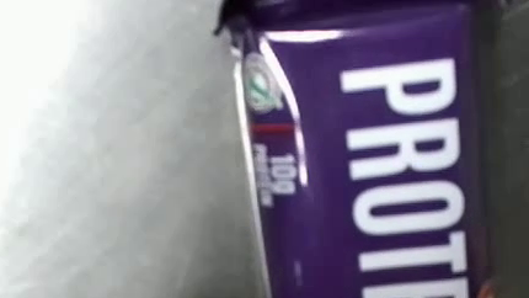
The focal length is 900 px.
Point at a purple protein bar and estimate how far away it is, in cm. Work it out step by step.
Pixel: (351, 25)
Edge pixels: (264, 258), (490, 258)
Size in pixels = 490 - 264 = 226 px
Actual size ≈ 3.7 cm
Distance = focal length * actual size / size in pixels = 900 * 3.7 / 226 = 14.7 cm
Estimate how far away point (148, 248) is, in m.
0.16
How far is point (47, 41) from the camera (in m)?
0.15
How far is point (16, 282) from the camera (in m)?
0.17
